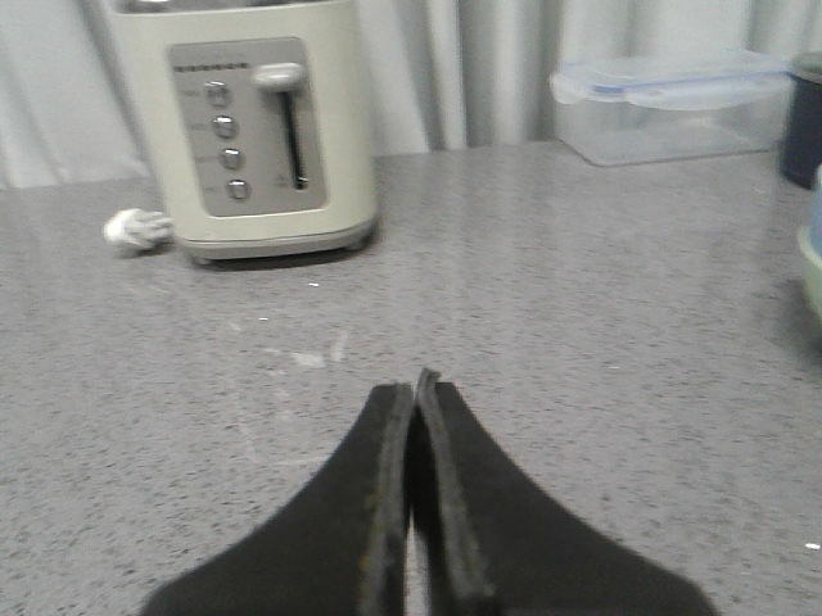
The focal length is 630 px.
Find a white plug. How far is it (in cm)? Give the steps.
Position in the image: (135, 230)
Opposite edges: (137, 208), (137, 250)
Size in the image = 250 - 208 = 42 px
Actual size ~ 3.2 cm
Depth = focal length * actual size / size in the image = 630 * 3.2 / 42 = 48.0 cm
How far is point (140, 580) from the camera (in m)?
0.233
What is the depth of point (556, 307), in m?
0.385
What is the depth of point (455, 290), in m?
0.412
